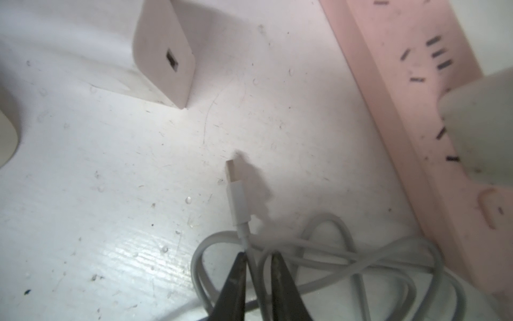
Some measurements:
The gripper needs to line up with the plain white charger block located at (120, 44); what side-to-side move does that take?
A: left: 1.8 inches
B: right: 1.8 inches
A
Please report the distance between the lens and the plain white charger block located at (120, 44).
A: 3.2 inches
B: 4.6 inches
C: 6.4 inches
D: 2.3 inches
D
